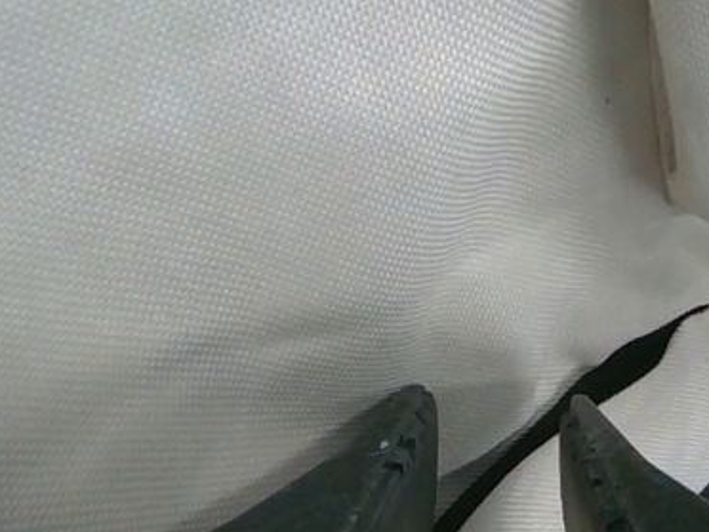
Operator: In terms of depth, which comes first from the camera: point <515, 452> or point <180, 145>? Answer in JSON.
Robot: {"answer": "point <180, 145>"}
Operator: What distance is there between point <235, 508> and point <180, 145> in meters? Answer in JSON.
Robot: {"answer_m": 0.062}
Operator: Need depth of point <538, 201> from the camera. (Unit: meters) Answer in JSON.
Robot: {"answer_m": 0.149}
